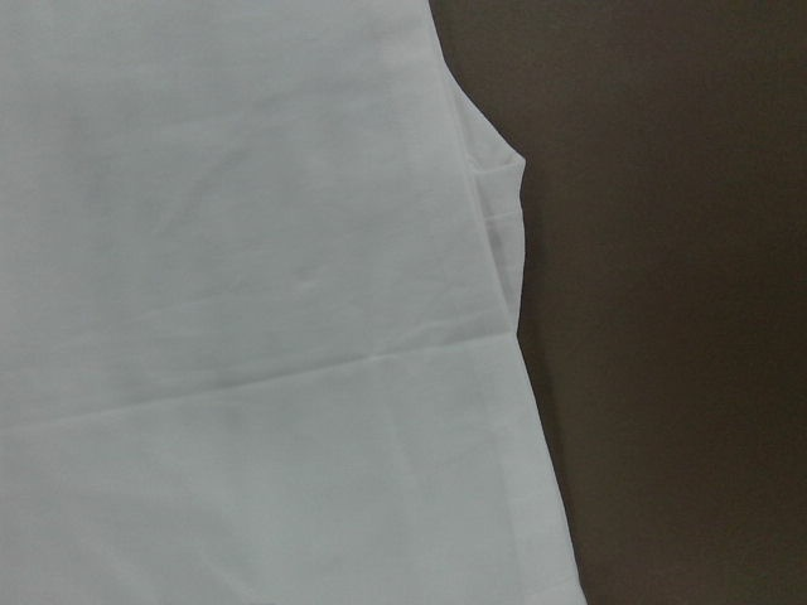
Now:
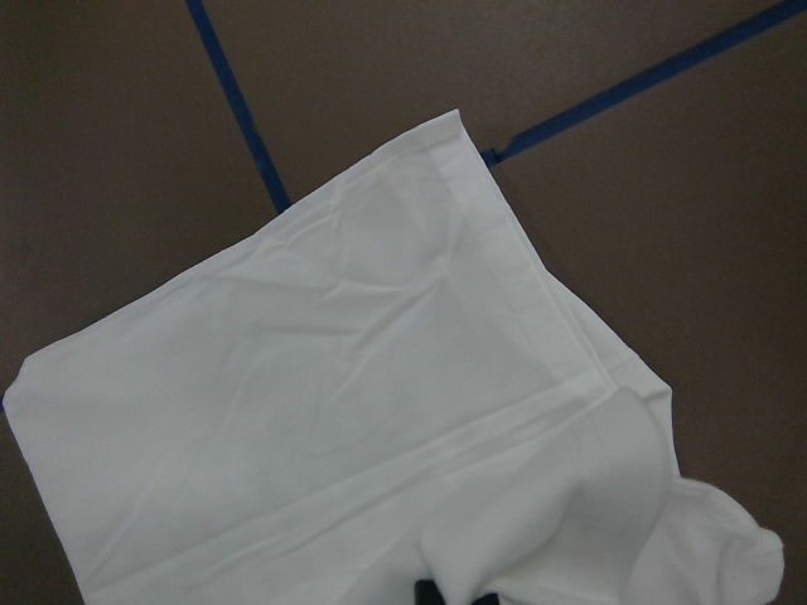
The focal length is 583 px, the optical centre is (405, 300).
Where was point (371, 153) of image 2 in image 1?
out of view
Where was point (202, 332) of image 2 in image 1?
out of view
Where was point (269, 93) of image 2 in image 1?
out of view
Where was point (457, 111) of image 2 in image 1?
out of view
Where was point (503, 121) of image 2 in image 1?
out of view
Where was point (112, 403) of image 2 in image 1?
out of view
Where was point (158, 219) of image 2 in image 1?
out of view
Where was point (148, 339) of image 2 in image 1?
out of view
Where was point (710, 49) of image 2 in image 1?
out of view
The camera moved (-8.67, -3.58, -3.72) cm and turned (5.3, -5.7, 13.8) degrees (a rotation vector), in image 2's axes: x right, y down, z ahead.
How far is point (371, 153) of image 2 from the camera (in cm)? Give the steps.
Same point in image 1: out of view, so can't triangulate
Depth ≈ 33.7 cm
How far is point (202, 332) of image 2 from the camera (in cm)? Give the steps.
Same point in image 1: out of view, so can't triangulate
Depth ≈ 34.4 cm
